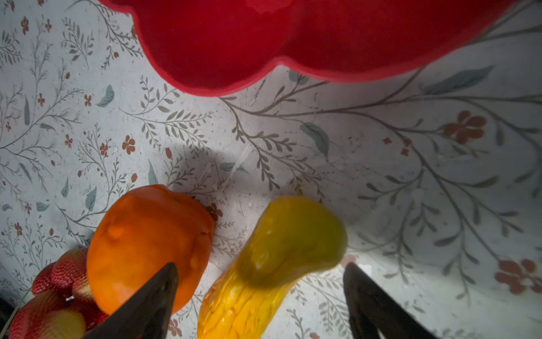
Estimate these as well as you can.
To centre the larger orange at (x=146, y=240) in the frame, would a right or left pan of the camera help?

left

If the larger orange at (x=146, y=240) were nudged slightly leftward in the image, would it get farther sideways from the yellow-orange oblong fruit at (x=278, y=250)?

yes

